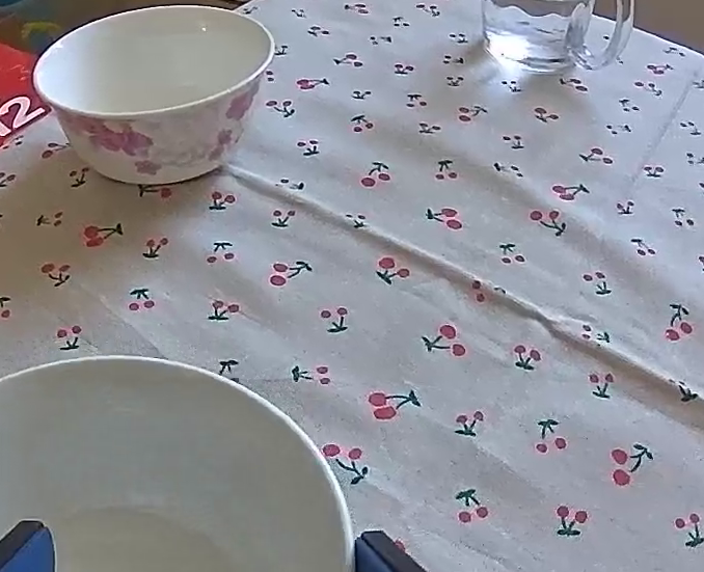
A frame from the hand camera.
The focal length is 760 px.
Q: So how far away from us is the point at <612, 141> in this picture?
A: About 15.2 in
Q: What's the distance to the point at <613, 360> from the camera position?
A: About 11.2 in
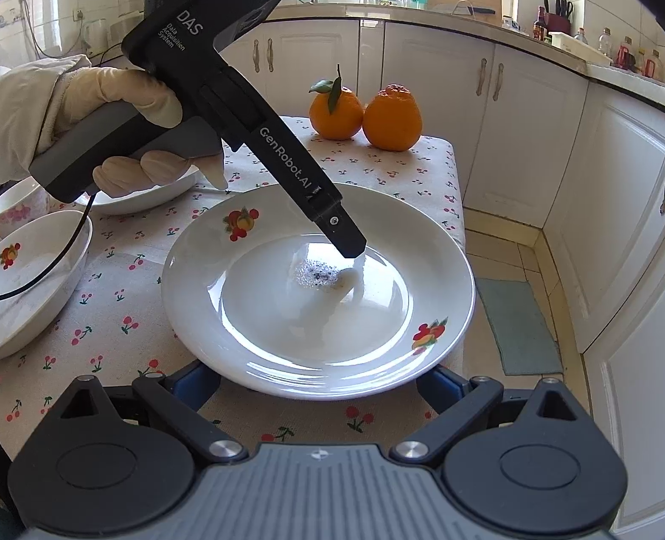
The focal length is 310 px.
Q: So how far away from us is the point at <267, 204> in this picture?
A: About 8.2 in
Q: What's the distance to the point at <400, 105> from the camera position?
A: About 14.1 in
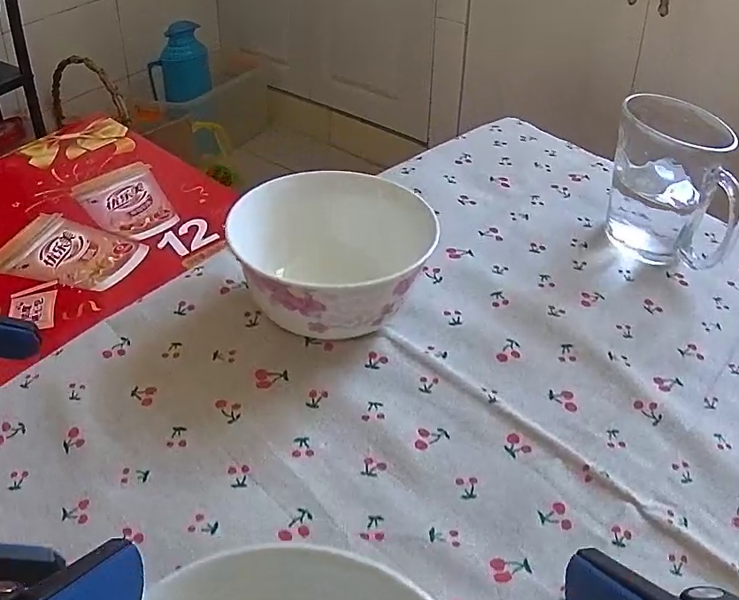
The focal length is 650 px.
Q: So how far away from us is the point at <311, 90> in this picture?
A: About 67.9 in
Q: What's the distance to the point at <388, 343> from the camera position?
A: About 13.9 in
